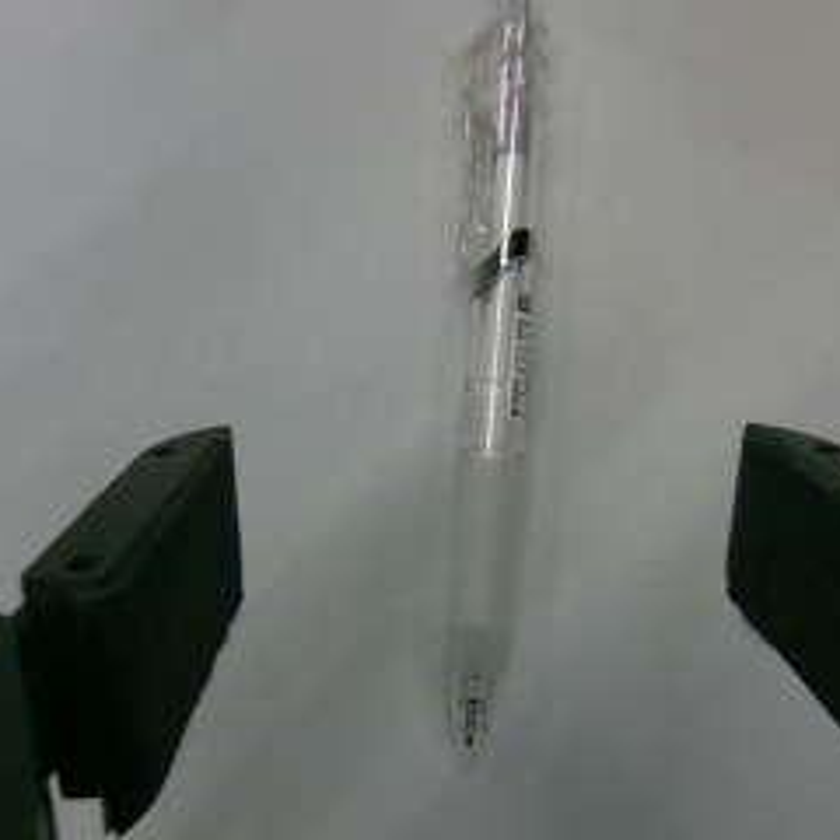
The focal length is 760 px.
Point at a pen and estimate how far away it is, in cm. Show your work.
Pixel: (498, 376)
Edges: (468, 373), (528, 375)
Size in the image = √((528 - 468)² + (375 - 373)²) = 60 px
Physical size ≈ 1.1 cm
Depth = focal length × physical size / size in the image = 760 × 1.1 / 60 = 13.9 cm
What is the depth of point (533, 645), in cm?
14.2
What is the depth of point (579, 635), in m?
0.142
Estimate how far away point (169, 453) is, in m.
0.091
